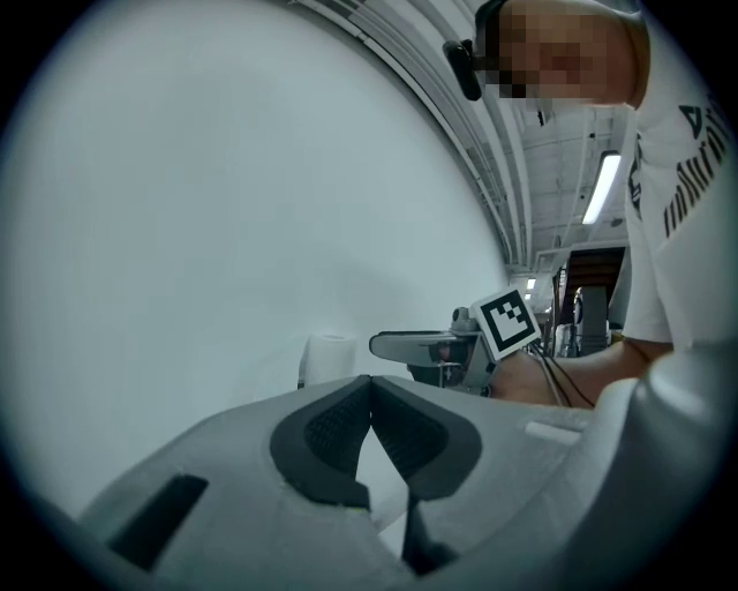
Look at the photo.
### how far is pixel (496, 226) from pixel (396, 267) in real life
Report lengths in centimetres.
240.1 cm

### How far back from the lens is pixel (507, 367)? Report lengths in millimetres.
161 mm

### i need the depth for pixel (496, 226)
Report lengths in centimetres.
200.1 cm

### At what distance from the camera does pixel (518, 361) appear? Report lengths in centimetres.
16.1 cm

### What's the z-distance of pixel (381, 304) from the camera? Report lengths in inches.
17.8 in

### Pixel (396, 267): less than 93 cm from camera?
yes

